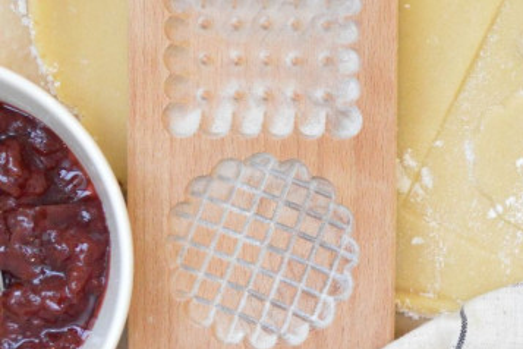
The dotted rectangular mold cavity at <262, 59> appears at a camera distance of 19 in.
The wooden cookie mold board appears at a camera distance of 19 in.
